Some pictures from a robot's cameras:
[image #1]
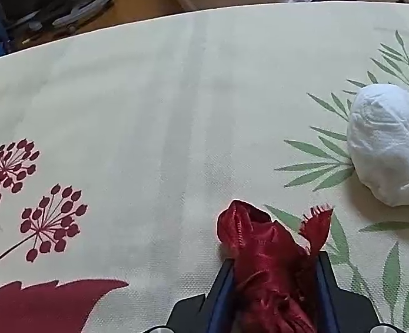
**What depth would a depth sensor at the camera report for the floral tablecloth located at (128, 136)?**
Depth: 19.7 cm.

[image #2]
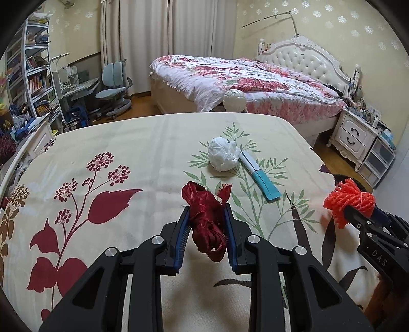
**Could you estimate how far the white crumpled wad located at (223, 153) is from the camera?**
That's 21.0 cm.

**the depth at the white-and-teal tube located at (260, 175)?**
Estimated at 21.6 cm.

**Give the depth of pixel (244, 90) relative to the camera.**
63.2 cm, roughly.

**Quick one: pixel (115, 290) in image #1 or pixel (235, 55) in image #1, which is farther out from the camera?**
Pixel (235, 55) in image #1.

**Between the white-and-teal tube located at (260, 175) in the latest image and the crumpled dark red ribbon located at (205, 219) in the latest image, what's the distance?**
Roughly 14.1 cm.

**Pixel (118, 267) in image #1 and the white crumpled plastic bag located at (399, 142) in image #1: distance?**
approx 12.1 cm

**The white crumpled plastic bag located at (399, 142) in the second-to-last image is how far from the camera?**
Close to 11.8 cm.

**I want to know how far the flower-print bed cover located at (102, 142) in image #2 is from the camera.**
Around 28.7 cm.

